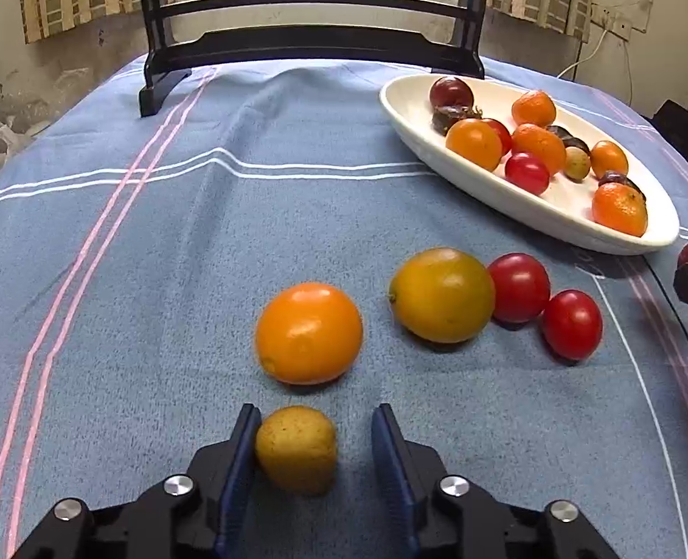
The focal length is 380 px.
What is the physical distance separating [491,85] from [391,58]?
0.114 metres

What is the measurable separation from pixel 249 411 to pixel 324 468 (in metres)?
0.030

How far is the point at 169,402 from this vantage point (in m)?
0.119

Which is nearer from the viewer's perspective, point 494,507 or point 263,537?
point 494,507

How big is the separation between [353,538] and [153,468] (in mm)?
70

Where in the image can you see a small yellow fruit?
(297, 448)

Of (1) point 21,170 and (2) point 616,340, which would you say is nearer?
(2) point 616,340

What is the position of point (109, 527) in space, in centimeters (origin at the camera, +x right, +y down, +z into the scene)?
(-5.1, 5.3, 5.6)

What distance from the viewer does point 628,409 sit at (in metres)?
0.130

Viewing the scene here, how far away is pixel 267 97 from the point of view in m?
0.302

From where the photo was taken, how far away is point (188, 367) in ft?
0.424

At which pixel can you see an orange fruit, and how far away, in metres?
(309, 333), 0.116 metres

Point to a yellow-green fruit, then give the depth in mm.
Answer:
(441, 295), 131 mm

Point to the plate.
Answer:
(412, 112)

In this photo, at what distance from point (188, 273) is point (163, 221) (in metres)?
0.047

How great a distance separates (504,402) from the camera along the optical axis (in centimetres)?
13.1

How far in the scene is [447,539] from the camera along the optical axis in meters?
0.061

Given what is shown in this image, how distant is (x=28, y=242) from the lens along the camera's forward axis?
170 millimetres

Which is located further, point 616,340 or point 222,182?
point 222,182

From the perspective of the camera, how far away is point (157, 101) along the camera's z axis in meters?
0.319

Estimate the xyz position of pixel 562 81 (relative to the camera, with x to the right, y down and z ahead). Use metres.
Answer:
(0.429, -0.397, 0.564)
